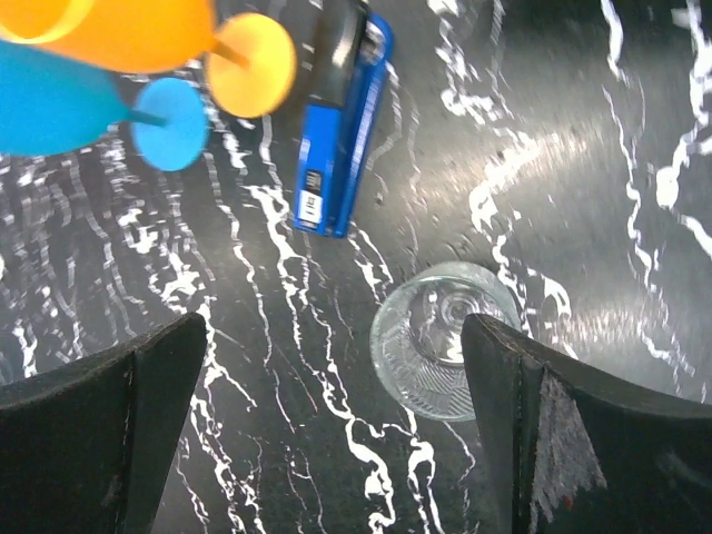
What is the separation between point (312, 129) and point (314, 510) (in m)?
0.298

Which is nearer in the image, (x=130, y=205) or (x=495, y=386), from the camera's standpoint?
(x=495, y=386)

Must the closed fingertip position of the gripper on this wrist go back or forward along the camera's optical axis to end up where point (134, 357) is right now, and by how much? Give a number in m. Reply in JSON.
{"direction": "back", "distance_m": 0.051}

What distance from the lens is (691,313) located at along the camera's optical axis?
0.261 metres

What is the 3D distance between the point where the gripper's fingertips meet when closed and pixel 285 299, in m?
0.201

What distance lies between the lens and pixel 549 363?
0.097 meters

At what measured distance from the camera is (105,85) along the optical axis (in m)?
0.260

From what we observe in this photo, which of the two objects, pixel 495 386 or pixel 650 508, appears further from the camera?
pixel 495 386

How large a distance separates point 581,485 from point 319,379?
0.919ft

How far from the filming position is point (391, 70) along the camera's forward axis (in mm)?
299

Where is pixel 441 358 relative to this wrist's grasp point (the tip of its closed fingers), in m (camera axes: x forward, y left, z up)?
(0.148, -0.065, -0.043)

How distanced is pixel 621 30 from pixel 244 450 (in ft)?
1.331

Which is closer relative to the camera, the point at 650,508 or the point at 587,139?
the point at 650,508

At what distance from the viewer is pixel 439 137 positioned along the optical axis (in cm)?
29.4

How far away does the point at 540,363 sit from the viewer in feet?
0.313

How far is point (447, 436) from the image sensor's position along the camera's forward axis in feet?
1.037

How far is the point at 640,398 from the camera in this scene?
0.074 m

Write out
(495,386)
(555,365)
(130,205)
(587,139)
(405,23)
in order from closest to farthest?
(555,365)
(495,386)
(587,139)
(405,23)
(130,205)

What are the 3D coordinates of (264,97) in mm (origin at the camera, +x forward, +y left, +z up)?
(327, 70, 131)

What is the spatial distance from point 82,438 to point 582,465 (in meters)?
0.089

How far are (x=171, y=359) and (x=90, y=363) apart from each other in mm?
26

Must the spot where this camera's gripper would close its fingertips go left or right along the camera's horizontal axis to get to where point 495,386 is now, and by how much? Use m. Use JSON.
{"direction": "right", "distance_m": 0.045}

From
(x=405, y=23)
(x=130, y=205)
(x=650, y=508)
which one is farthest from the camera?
(x=130, y=205)

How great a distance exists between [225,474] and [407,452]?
0.169 metres

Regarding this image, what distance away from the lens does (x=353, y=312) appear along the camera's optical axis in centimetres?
32.8

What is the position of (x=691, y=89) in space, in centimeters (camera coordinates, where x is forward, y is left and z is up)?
(24.8, -19.2, 10.4)

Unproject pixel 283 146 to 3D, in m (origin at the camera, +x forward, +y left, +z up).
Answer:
(0.330, 0.056, 0.094)
